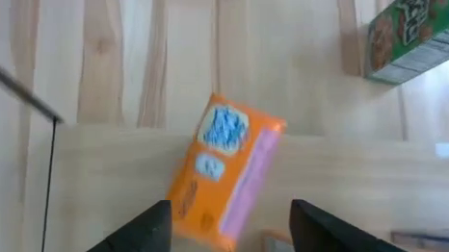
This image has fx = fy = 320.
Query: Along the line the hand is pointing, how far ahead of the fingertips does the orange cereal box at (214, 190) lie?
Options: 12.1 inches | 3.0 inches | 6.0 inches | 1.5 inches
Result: 1.5 inches
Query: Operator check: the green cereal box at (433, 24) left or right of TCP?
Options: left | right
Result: right
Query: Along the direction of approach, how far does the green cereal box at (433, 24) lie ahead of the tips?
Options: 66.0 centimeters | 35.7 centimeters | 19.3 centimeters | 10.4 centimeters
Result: 19.3 centimeters
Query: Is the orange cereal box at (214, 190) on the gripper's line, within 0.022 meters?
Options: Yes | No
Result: Yes
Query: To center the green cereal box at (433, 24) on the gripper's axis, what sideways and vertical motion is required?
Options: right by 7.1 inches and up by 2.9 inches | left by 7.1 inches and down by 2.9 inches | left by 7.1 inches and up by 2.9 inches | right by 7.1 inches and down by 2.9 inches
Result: right by 7.1 inches and up by 2.9 inches
